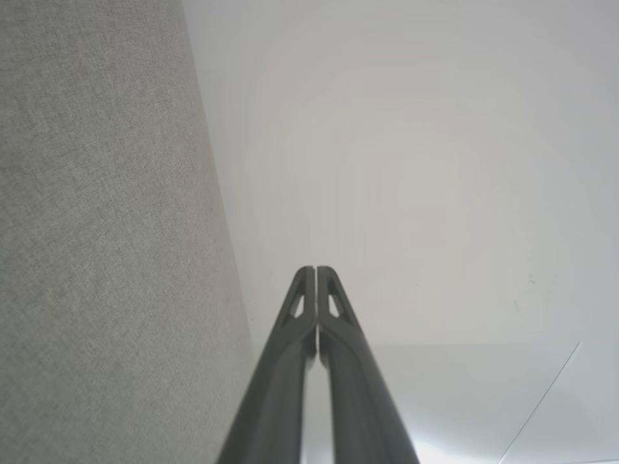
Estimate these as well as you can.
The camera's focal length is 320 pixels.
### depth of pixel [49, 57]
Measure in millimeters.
158 mm.

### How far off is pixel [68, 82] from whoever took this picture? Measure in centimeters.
17.0 cm.

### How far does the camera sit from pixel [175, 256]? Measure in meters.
0.278 m.

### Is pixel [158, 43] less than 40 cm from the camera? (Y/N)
Y.

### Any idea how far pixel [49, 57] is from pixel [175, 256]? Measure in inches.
6.5 in.

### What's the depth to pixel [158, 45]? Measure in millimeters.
257 mm.

